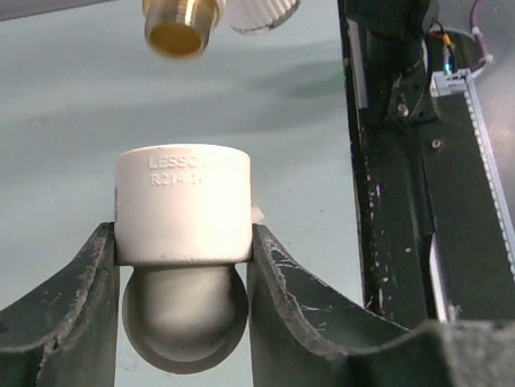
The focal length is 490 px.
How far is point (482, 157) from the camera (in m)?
0.511
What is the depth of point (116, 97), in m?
0.715
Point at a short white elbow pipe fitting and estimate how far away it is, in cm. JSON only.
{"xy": [183, 186], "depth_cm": 11.8}
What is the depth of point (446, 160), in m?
0.520
